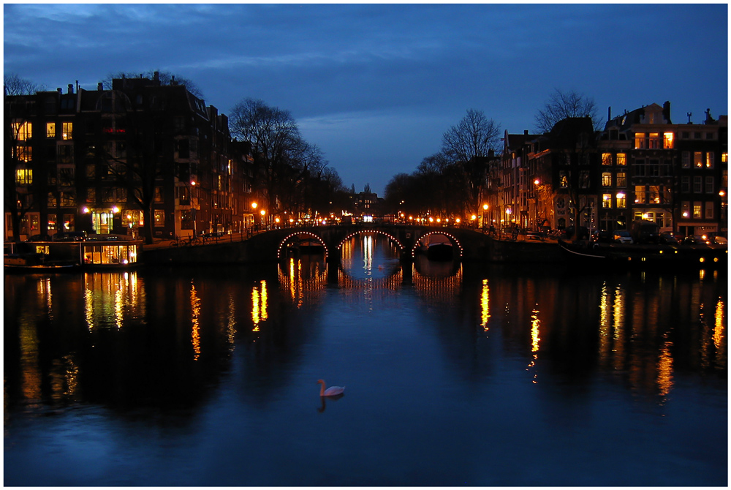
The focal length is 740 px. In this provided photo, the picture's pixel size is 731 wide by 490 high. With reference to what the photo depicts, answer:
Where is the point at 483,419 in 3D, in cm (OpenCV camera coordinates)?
(337, 497, 2111)

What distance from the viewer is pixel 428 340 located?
109 ft

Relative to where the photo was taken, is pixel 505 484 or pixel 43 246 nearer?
pixel 505 484

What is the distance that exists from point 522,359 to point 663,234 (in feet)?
184

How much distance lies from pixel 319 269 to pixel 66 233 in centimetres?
2522

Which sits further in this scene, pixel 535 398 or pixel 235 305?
pixel 235 305

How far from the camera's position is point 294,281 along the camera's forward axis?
6047 cm

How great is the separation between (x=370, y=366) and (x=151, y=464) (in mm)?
11309

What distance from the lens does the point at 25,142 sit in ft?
260

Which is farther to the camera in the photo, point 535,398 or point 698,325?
point 698,325

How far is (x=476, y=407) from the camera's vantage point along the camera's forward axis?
22.3 metres

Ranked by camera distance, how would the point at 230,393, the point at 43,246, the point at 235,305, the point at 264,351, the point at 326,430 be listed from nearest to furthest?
the point at 326,430 → the point at 230,393 → the point at 264,351 → the point at 235,305 → the point at 43,246

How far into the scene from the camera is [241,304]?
45.4 metres

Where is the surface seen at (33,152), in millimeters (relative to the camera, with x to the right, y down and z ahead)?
(-35237, -9829, 78688)

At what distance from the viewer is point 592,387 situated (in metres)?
24.9

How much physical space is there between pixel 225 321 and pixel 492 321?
14074 millimetres

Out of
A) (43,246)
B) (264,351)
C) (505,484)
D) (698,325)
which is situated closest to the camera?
(505,484)

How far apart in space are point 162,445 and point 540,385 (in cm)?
1271

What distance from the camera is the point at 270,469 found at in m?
17.5

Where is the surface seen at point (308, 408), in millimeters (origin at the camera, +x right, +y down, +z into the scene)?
(-1716, 4886, 22141)

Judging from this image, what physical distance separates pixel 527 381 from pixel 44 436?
15.3m

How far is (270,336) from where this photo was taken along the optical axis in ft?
113

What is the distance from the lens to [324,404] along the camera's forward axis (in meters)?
22.6
